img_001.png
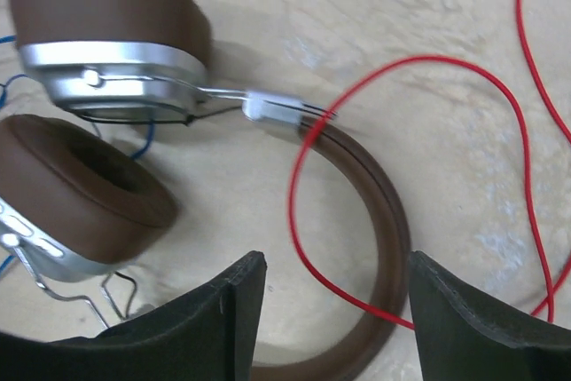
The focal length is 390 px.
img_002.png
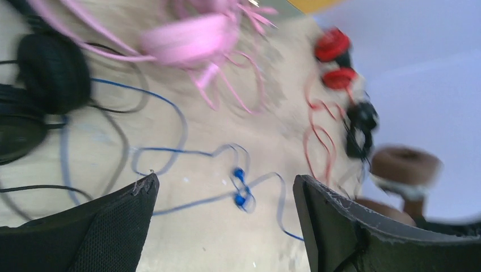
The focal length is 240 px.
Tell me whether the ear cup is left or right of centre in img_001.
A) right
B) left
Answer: B
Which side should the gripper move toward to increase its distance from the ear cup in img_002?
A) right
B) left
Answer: A
